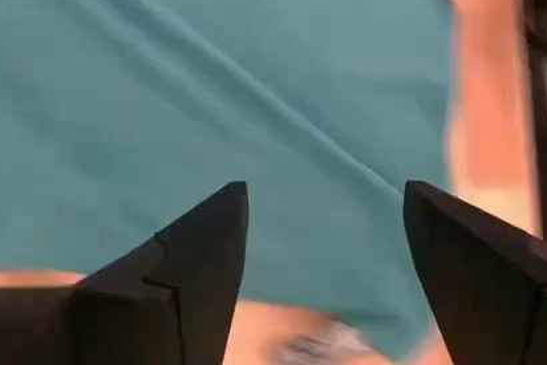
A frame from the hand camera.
range to the teal cloth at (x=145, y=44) from gripper tips:
16.7 cm.
